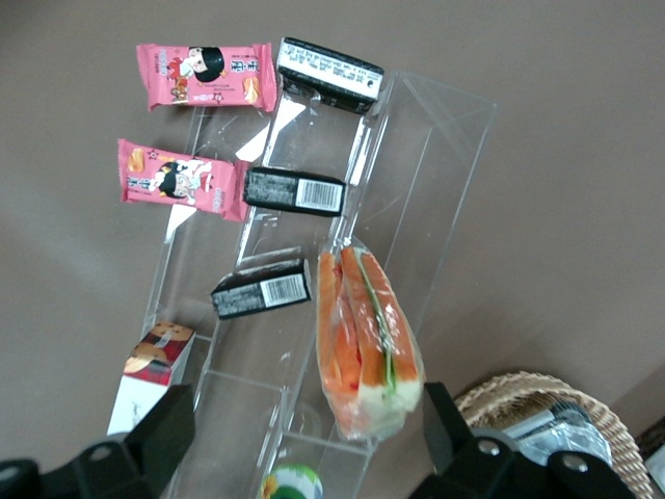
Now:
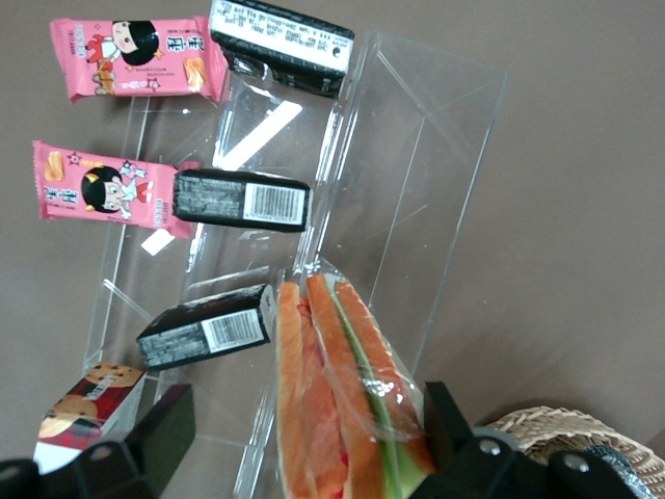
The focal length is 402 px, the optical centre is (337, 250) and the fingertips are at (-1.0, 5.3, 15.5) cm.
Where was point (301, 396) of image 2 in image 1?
[333, 325]
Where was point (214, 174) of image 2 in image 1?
[275, 171]
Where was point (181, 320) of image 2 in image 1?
[243, 281]
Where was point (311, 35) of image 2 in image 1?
[352, 71]
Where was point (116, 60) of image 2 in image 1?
[190, 78]
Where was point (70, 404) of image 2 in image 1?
[145, 349]
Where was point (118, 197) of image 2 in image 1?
[186, 186]
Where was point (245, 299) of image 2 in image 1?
[292, 268]
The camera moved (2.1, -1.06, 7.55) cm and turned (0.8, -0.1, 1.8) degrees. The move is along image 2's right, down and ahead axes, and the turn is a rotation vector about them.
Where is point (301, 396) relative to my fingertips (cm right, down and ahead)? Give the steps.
Match in image 1: (333, 325)
Lens distortion: small
Corrected for the turn = (333, 325) rotated by (-0.8, 0.1, -1.8) degrees = (336, 331)
Disparity in y = 331 - 396 = -65 px
Pixels from centre = 331 - 250 = 81 px
Depth = (focal length * move down - pixels from centre * move ahead) / disparity = (402 * (-1.06) - 81 * 7.55) / (-65) = (-426.12 - 611.55) / (-65) = -1037.67 / (-65) = 16.0 cm
Right of the camera = (x - centre x) * depth / focal length = (301 - 337) * 16.0 / 402 = -1.4 cm
Down from the camera = (y - centre y) * depth / focal length = (396 - 250) * 16.0 / 402 = 5.8 cm
Offset = (right, down, depth) - fingertips = (-1.4, 5.8, 16.0) - (-1.0, 5.3, 15.5) = (-0.4, 0.5, 0.5) cm
If I closed now, would that point be between the fingertips? yes
